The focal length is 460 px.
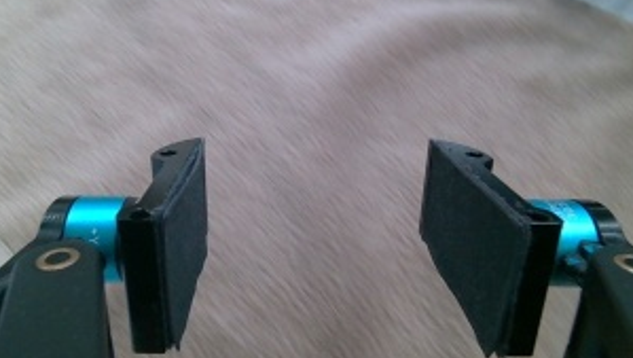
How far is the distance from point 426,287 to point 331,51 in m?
0.14

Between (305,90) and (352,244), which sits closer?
(352,244)

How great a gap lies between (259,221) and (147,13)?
0.15 m

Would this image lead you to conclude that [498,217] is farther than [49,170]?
No

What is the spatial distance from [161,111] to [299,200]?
7.8cm

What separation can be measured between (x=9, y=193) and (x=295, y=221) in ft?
0.38

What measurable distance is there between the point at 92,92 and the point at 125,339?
121mm

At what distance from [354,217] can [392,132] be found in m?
0.05

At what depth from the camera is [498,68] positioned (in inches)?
10.51

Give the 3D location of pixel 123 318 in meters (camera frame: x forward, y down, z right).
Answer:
(0.150, 0.046, -0.064)

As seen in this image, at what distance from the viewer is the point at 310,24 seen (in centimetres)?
26.5

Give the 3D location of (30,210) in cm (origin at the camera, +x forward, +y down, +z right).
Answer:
(16.8, 1.3, -11.1)

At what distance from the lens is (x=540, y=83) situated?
0.27m

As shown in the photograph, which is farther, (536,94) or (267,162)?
(536,94)

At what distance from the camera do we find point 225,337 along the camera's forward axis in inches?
6.12

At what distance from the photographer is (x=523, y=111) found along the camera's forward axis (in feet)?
0.81

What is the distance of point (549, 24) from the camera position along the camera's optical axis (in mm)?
303

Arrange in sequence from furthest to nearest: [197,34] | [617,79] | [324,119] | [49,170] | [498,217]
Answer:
[617,79] → [197,34] → [324,119] → [49,170] → [498,217]

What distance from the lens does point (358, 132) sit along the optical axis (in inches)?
8.69

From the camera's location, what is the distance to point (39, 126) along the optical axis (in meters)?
0.19

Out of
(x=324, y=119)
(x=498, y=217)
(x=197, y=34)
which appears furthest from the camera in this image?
(x=197, y=34)

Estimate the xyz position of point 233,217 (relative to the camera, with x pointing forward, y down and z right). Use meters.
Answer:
(0.183, 0.015, -0.033)

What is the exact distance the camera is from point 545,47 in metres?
0.29
